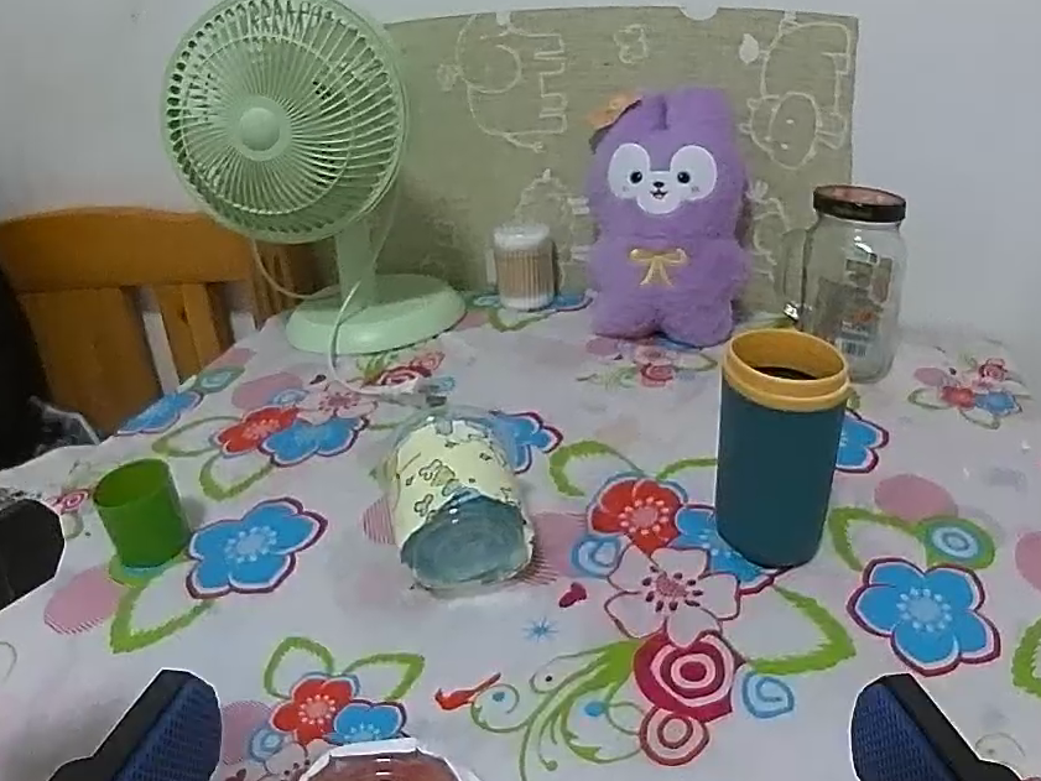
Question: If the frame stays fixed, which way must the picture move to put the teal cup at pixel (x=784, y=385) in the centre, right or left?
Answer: Left

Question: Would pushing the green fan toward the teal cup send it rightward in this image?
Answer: Yes

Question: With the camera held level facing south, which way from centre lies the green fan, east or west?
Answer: East

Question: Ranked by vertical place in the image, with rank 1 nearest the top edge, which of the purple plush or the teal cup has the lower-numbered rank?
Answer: The purple plush

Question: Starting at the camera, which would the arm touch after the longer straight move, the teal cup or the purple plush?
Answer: The purple plush

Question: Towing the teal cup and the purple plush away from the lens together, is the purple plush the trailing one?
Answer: No

